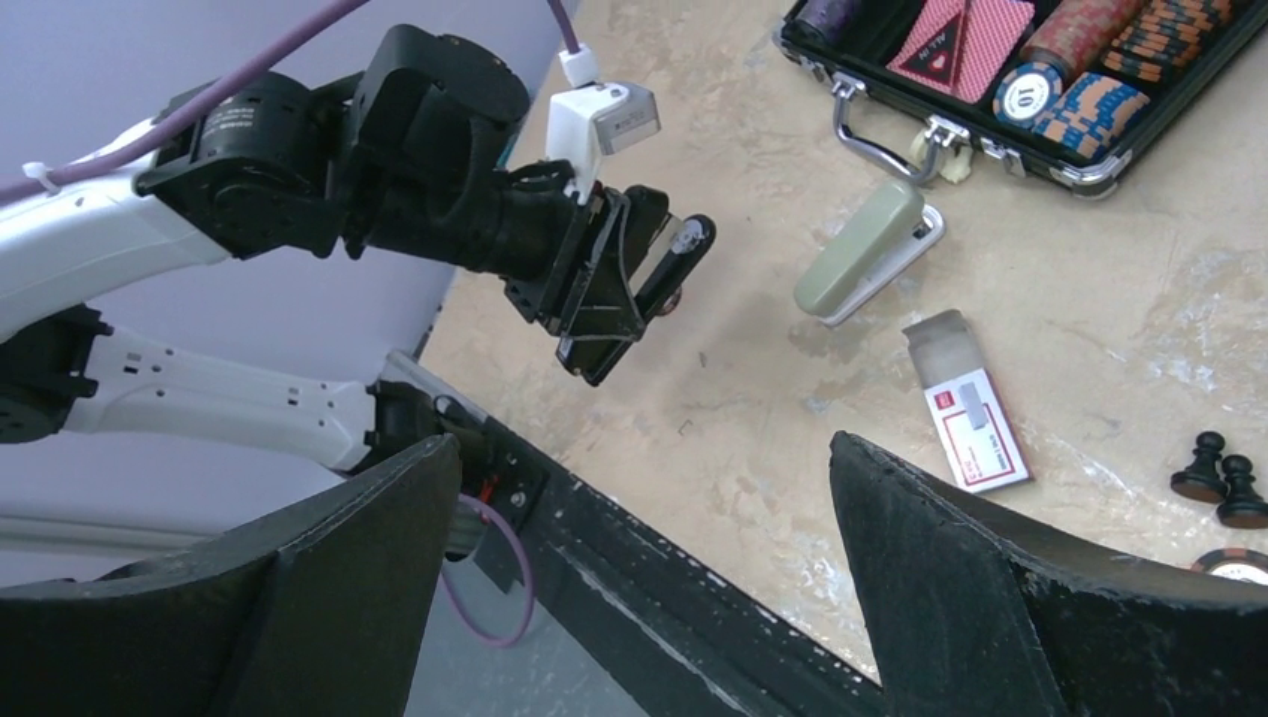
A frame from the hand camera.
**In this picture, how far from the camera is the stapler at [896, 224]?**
0.407 m

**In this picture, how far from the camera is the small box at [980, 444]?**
0.368 m

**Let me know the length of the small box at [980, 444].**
0.109 m

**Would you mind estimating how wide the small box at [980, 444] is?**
0.037 m

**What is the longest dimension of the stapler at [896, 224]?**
0.100 m

